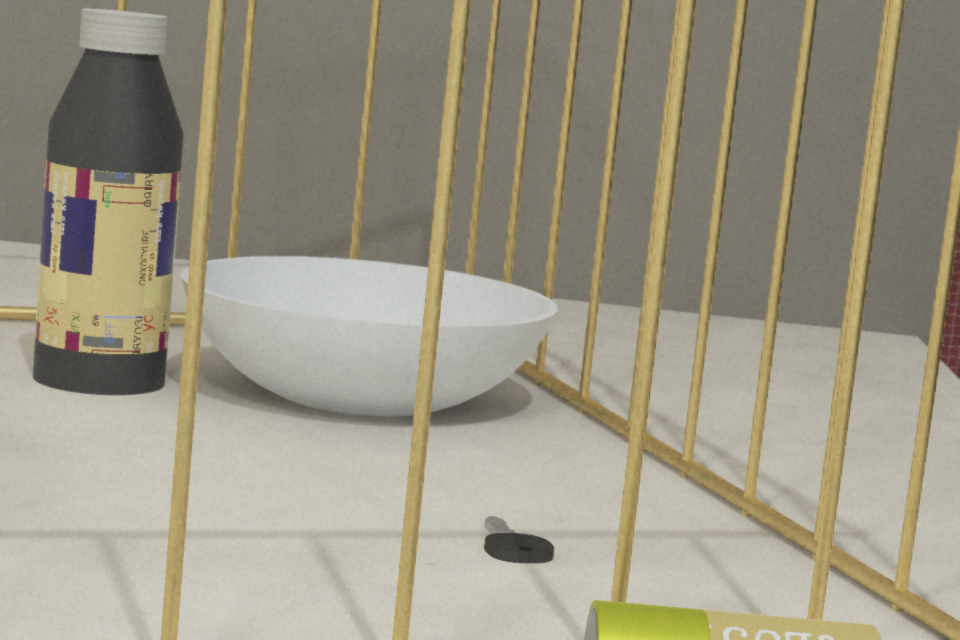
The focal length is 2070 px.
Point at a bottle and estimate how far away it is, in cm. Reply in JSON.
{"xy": [110, 214], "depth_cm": 72.1}
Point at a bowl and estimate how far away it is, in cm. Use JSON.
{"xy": [364, 349], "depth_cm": 70.3}
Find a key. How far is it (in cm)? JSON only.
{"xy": [515, 544], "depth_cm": 58.6}
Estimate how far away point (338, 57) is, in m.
1.030
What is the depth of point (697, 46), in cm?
102.3
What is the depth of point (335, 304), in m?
0.825
